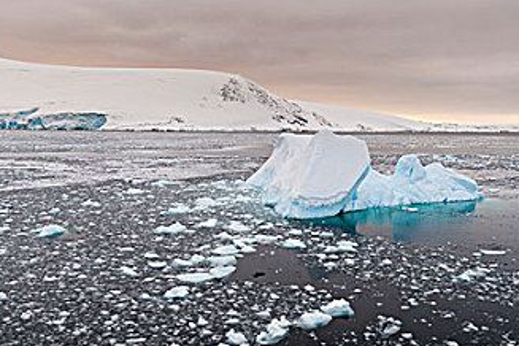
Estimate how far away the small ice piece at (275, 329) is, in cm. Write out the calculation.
Edge pixels: (284, 318), (260, 344)
Physical size ~ 30.8 cm
Size in pixels = sqrt((284 - 260)**2 + (344 - 318)**2) = 35 px
Focal length ~ 450 px
Distance from the camera = focal length * physical size / size in pixels = 450 * 30.8 / 35 = 396.0 cm
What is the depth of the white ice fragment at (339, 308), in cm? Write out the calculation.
Edge pixels: (321, 309), (351, 306)
Physical size ~ 29.7 cm
Size in pixels = sqrt((351 - 321)**2 + (309 - 306)**2) = 30 px
Distance from the camera = focal length * physical size / size in pixels = 450 * 29.7 / 30 = 445.5 cm
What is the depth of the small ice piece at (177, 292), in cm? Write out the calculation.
Edge pixels: (163, 294), (189, 291)
Physical size ~ 26.7 cm
Size in pixels = sqrt((189 - 163)**2 + (294 - 291)**2) = 26 px
Distance from the camera = focal length * physical size / size in pixels = 450 * 26.7 / 26 = 462.1 cm
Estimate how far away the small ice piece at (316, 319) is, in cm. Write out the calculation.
Edge pixels: (296, 324), (331, 316)
Physical size ~ 33.5 cm
Size in pixels = sqrt((331 - 296)**2 + (324 - 316)**2) = 36 px
Distance from the camera = focal length * physical size / size in pixels = 450 * 33.5 / 36 = 418.8 cm
